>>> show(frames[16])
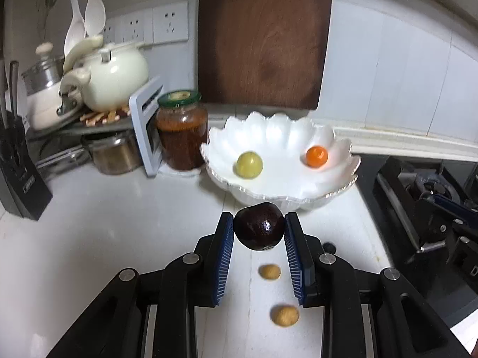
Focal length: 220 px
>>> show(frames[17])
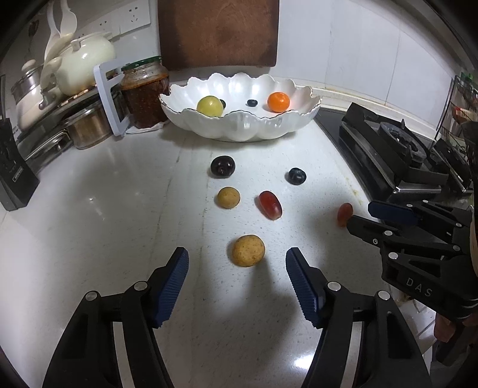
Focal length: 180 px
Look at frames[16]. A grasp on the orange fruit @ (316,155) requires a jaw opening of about 1.8 inches.
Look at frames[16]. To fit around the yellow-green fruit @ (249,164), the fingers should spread 1.8 inches.
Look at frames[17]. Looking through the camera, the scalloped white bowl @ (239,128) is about 8.3 inches away.
